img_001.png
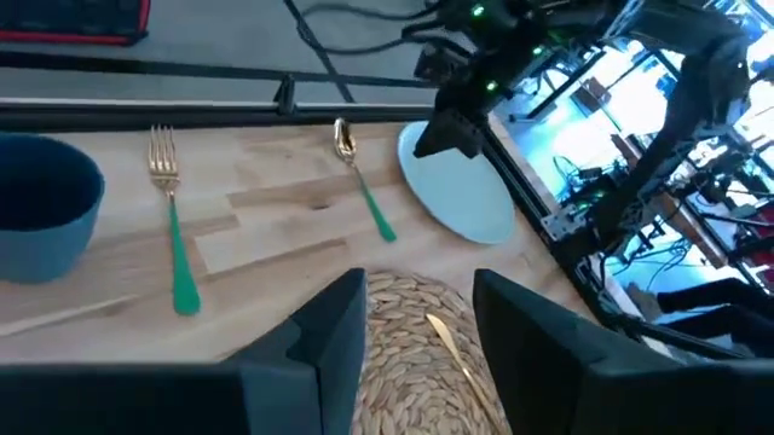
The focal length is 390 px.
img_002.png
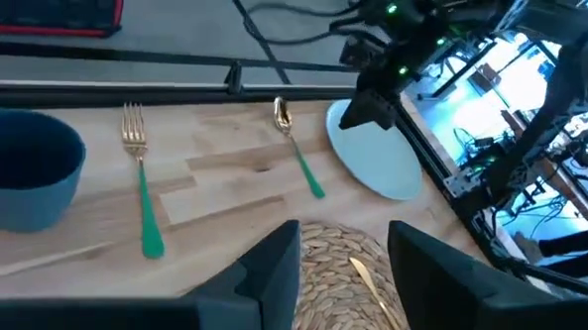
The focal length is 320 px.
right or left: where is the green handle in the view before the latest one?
left

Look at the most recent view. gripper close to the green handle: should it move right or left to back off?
right

